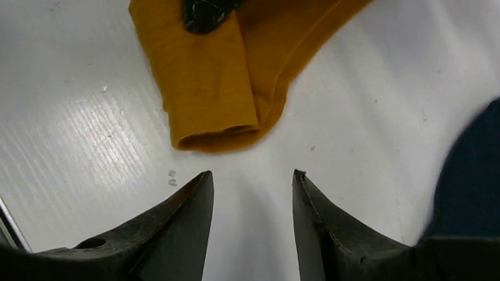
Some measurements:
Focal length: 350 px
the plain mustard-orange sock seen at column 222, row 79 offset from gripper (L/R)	1.6cm to the left.
